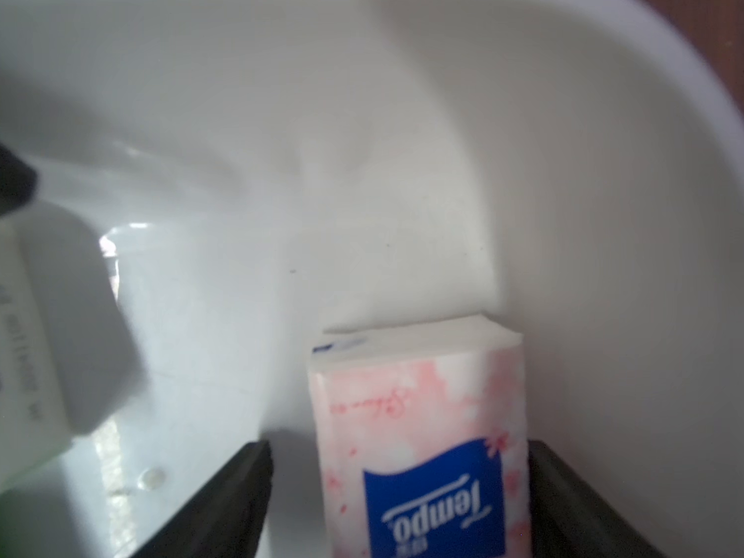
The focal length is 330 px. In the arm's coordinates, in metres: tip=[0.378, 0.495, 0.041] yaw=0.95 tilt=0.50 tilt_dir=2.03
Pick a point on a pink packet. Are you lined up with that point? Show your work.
Pink packet: pixel (416, 391)
Going straight down, the gripper lands at: (396, 464)
Error right in the image: about -0.002 m
Error up in the image: about 0.027 m
Image right, in the arm's axes = (cos(yaw), sin(yaw)) = (cos(0.95), sin(0.95)) = (0.582, 0.813)
Image up, in the arm's axes = (-sin(yaw), cos(yaw)) = (-0.813, 0.582)
Move = error right * image right + error up * image up = -0.002 * (0.582, 0.813) + 0.027 * (-0.813, 0.582) = (-0.023, 0.014) m
Goal = tip + move = (0.378, 0.495) + (-0.023, 0.014) = (0.355, 0.509) m
Length of the move = sqrt((-0.023)^2 + 0.014^2) = 0.027 m
Lined up (within 0.02 m)? 0.027 >= 0.02, so no
